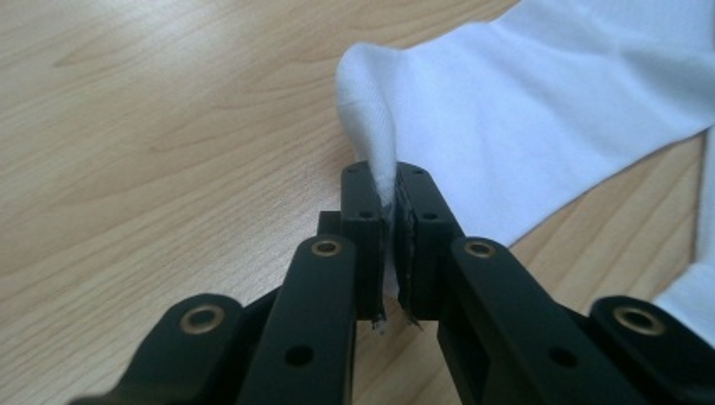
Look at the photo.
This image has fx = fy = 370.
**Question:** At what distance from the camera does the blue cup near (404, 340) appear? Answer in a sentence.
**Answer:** I don't see any blue cup in this image.

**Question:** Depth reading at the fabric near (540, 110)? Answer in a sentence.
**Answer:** The fabric near (540, 110) sits about 14.2 centimeters away.

